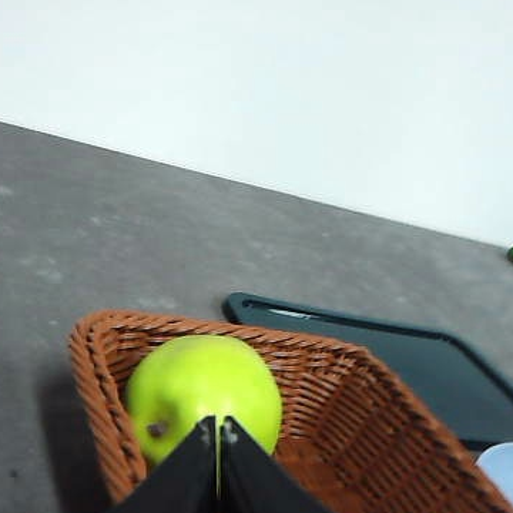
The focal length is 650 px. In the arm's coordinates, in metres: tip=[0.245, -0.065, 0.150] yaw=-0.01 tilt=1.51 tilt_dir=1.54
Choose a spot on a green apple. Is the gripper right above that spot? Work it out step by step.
Green apple: pixel (201, 391)
Spot straight below the gripper: below the image
Offset right in the image ≈ 0.015 m
Offset up in the image ≈ 0.116 m
Image right, in the arm's axes = (cos(yaw), sin(yaw)) = (cos(-0.01), sin(-0.01)) = (1.000, -0.010)
Image up, in the arm's axes = (-sin(yaw), cos(yaw)) = (0.010, 1.000)
Move = offset right · image right + offset up · image up = 0.015 · (1.000, -0.010) + 0.116 · (0.010, 1.000) = (0.016, 0.116) m
Goal = tip + move = (0.245, -0.065) + (0.016, 0.116) = (0.261, 0.051) m
Length of the move = √(0.016² + 0.116²) = 0.117 m
Lined up (within 0.02 m)? 0.117 ≥ 0.02, so no
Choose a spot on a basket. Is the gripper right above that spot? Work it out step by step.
Basket: pixel (351, 421)
Spot straight below the gripper: below the image
Offset right in the image ≈ 0.120 m
Offset up in the image ≈ 0.206 m
Image right, in the arm's axes = (cos(yaw), sin(yaw)) = (cos(-0.01), sin(-0.01)) = (1.000, -0.010)
Image up, in the arm's axes = (-sin(yaw), cos(yaw)) = (0.010, 1.000)
Move = offset right · image right + offset up · image up = 0.120 · (1.000, -0.010) + 0.206 · (0.010, 1.000) = (0.122, 0.205) m
Goal = tip + move = (0.245, -0.065) + (0.122, 0.205) = (0.367, 0.140) m
Length of the move = √(0.122² + 0.205²) = 0.239 m
Lined up (within 0.02 m)? 0.239 ≥ 0.02, so no
